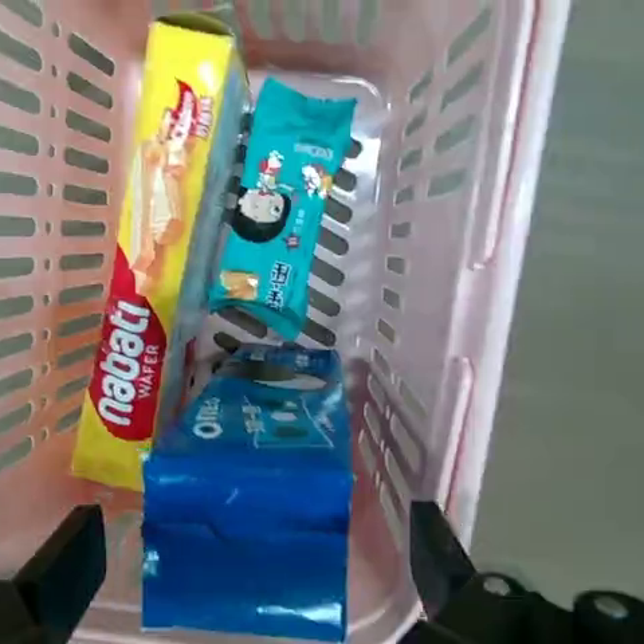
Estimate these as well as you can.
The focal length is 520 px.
Horizontally in the image, the teal packet seen at <281, 222> is, relative to the yellow wafer packet seen at <160, 324>, to the right.
Pushing the blue packet seen at <246, 538> to the yellow wafer packet seen at <160, 324> moves it, in depth from the camera, farther
the depth move for the blue packet seen at <246, 538> to reach the teal packet seen at <281, 222>, relative to the camera, is farther
Along the image's vertical axis, the yellow wafer packet seen at <160, 324> is displaced from the blue packet seen at <246, 538> in this direction: up.
The blue packet seen at <246, 538> is the target; the vertical direction the teal packet seen at <281, 222> needs to travel in the image is down.
